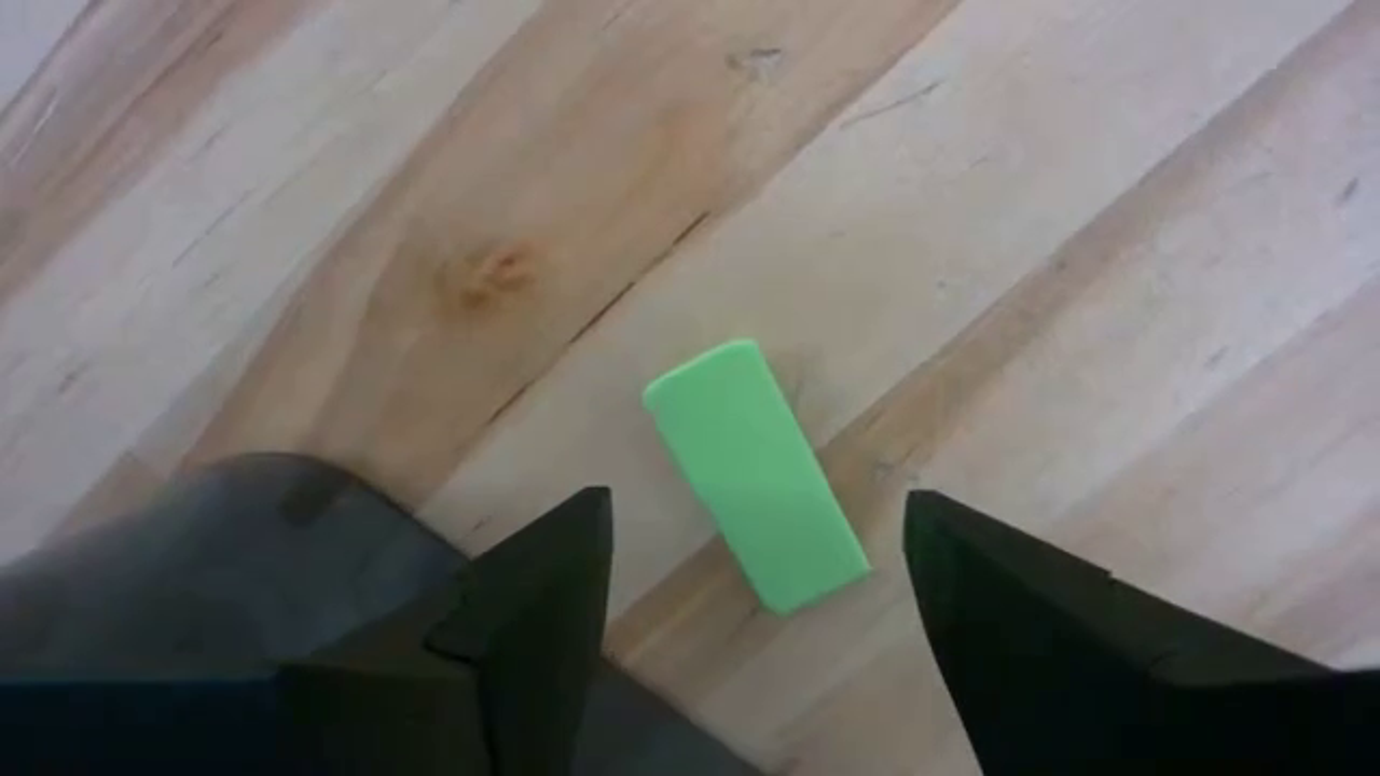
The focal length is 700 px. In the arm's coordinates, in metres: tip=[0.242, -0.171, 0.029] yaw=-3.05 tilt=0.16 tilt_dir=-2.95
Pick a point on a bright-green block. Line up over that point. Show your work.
Bright-green block: at (753, 475)
Where the gripper would land: (732, 459)
Error right in the picture: about 0.005 m
Error up in the picture: about -0.003 m
Picture right, in the arm's axes = (cos(yaw), sin(yaw)) = (cos(-3.05), sin(-3.05)) = (-0.996, -0.091)
Picture up, in the arm's axes = (-sin(yaw), cos(yaw)) = (0.091, -0.996)
Move = error right * picture right + error up * picture up = 0.005 * (-0.996, -0.091) + (-0.003) * (0.091, -0.996) = (-0.005, 0.003) m
New position = tip + move = (0.242, -0.171) + (-0.005, 0.003) = (0.237, -0.168) m
Distance to move = sqrt((-0.005)^2 + 0.003^2) = 0.006 m
Lined up before the move (within 0.02 m)? 0.006 < 0.02, so yes
